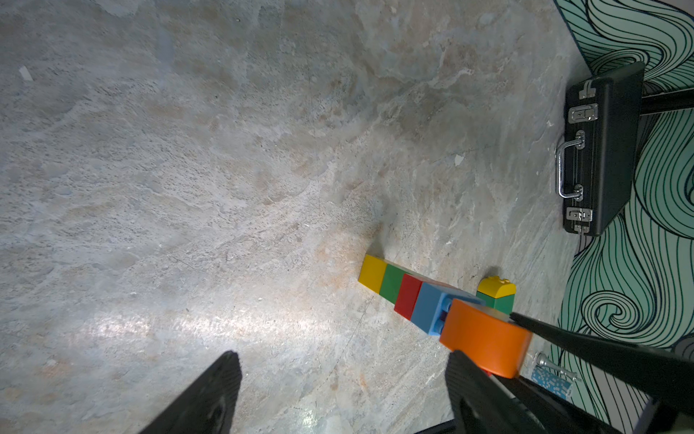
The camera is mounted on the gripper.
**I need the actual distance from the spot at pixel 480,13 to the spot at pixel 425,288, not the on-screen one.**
36.1 centimeters.

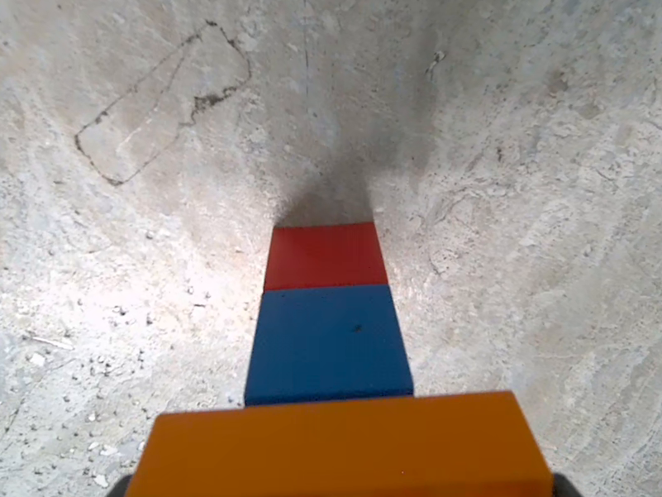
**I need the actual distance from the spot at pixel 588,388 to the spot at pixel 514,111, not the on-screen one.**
10.0 centimeters.

